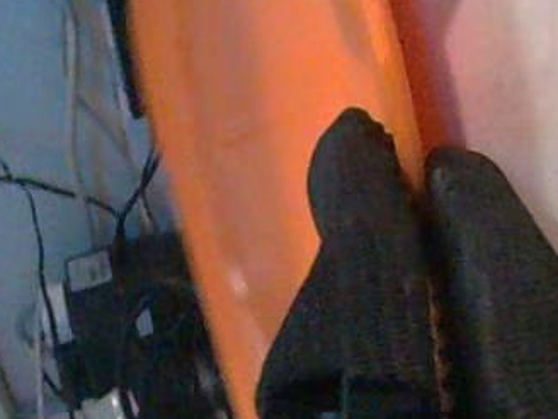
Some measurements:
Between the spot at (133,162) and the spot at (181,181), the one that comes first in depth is the spot at (181,181).
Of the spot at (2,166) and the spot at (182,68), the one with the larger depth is the spot at (2,166).
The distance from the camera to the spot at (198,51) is 25 centimetres.
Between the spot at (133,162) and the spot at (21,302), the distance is 18 centimetres.
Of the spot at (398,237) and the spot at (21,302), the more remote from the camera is the spot at (21,302).
